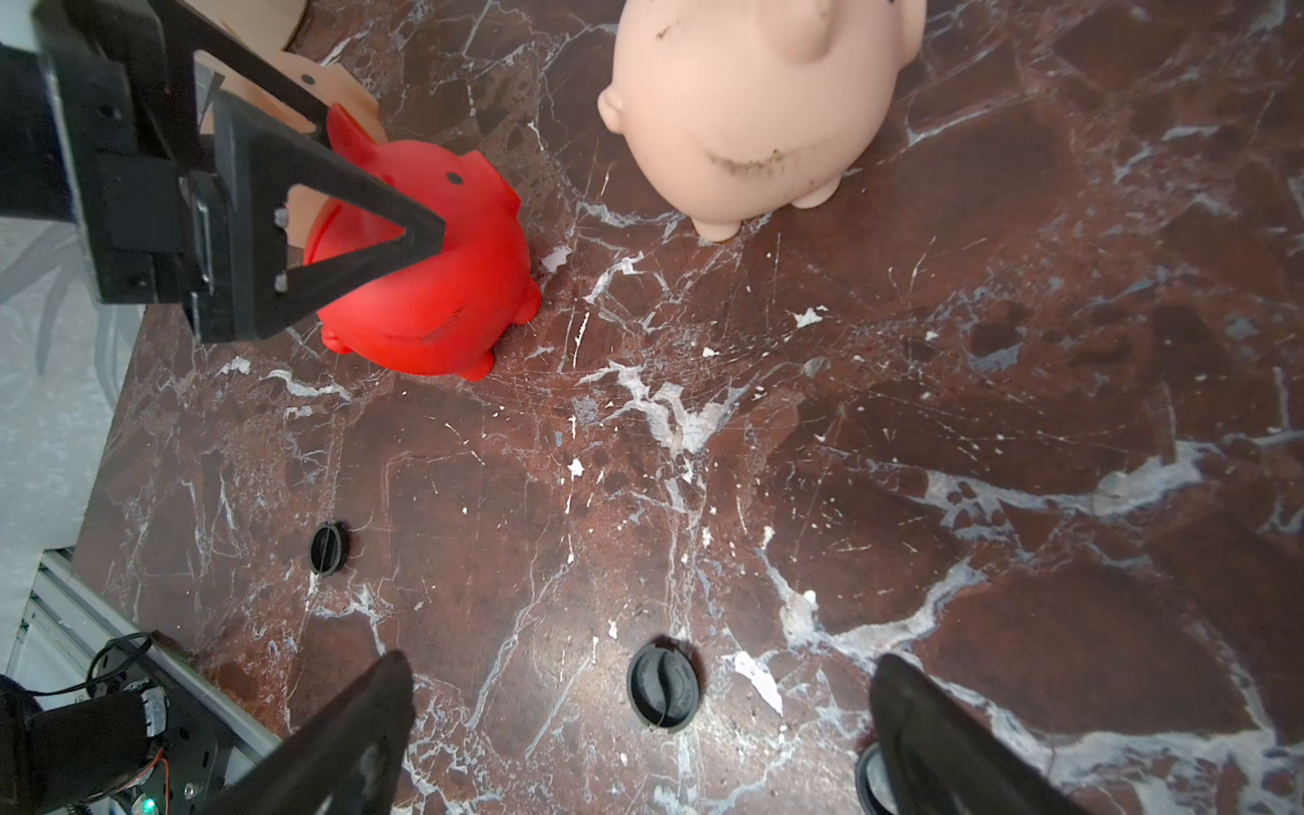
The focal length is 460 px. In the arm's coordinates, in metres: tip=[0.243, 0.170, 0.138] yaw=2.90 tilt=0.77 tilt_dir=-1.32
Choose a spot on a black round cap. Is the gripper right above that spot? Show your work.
Black round cap: at (663, 689)
Spot straight below the gripper: (756, 583)
Gap right in the picture ≈ -0.046 m
Gap up in the picture ≈ -0.048 m
Picture right, in the arm's axes = (cos(yaw), sin(yaw)) = (cos(2.90), sin(2.90)) = (-0.971, 0.239)
Picture up, in the arm's axes = (-sin(yaw), cos(yaw)) = (-0.239, -0.971)
Move = gap right · picture right + gap up · picture up = -0.046 · (-0.971, 0.239) + (-0.048) · (-0.239, -0.971) = (0.056, 0.036) m
Target = tip + move = (0.243, 0.170) + (0.056, 0.036) = (0.299, 0.206) m
Length of the move = √(0.056² + 0.036²) = 0.067 m
Lined up (within 0.02 m)? 0.067 ≥ 0.02, so no
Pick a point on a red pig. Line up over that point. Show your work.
Red pig: at (428, 318)
Spot straight below the gripper: (756, 583)
Gap right in the picture ≈ -0.139 m
Gap up in the picture ≈ 0.115 m
Picture right, in the arm's axes = (cos(yaw), sin(yaw)) = (cos(2.90), sin(2.90)) = (-0.971, 0.239)
Picture up, in the arm's axes = (-sin(yaw), cos(yaw)) = (-0.239, -0.971)
Move = gap right · picture right + gap up · picture up = -0.139 · (-0.971, 0.239) + 0.115 · (-0.239, -0.971) = (0.107, -0.145) m
Target = tip + move = (0.243, 0.170) + (0.107, -0.145) = (0.350, 0.025) m
Length of the move = √(0.107² + (-0.145)²) = 0.180 m
Lined up before moving (within 0.02 m)? 0.180 ≥ 0.02, so no
